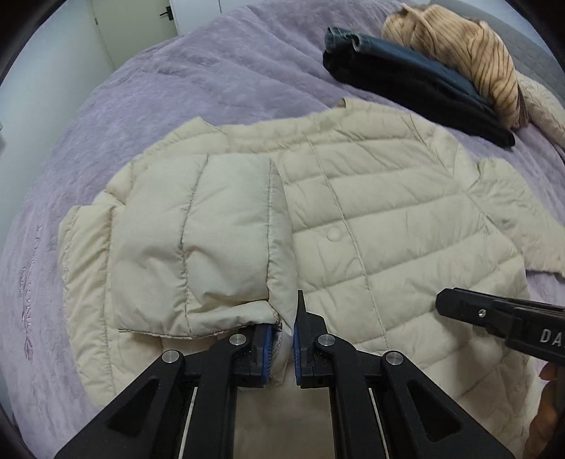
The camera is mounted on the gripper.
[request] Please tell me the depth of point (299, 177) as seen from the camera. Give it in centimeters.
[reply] Around 16.8 cm.
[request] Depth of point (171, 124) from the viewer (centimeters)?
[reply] Its depth is about 26.2 cm.
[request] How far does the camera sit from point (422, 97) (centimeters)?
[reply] Around 25.4 cm.
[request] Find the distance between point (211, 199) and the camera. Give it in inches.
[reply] Roughly 4.0 in.
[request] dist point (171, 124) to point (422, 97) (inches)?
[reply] Best guess: 16.2 in.
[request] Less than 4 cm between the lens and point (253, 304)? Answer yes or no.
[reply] no
